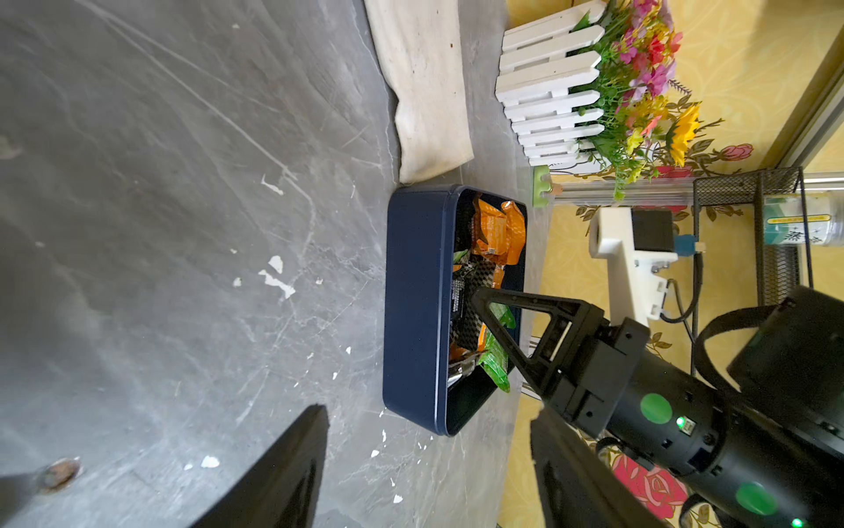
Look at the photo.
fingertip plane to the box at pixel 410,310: 12.2 centimeters
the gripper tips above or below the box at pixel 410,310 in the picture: below
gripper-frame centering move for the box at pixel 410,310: left 1.0 centimeters, down 4.9 centimeters
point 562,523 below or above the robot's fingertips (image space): below
